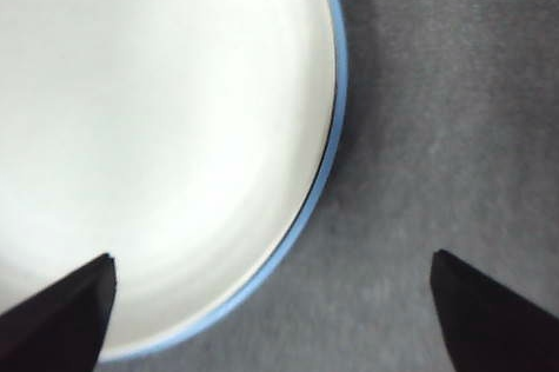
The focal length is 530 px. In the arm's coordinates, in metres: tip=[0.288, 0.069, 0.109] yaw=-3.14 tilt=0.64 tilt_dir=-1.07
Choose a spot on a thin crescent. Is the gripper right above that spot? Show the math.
Thin crescent: pixel (343, 79)
Where the gripper would land: (343, 258)
Error right in the image ~ 0.005 m
Error up in the image ~ 0.061 m
Image right, in the arm's axes = (cos(yaw), sin(yaw)) = (cos(-3.14), sin(-3.14)) = (-1.000, -0.002)
Image up, in the arm's axes = (-sin(yaw), cos(yaw)) = (0.002, -1.000)
Move = error right * image right + error up * image up = 0.005 * (-1.000, -0.002) + 0.061 * (0.002, -1.000) = (-0.005, -0.061) m
New position = tip + move = (0.288, 0.069) + (-0.005, -0.061) = (0.283, 0.008) m
Length of the move = sqrt((-0.005)**2 + (-0.061)**2) = 0.061 m
Lined up (within 0.02 m)? 0.061 >= 0.02, so no
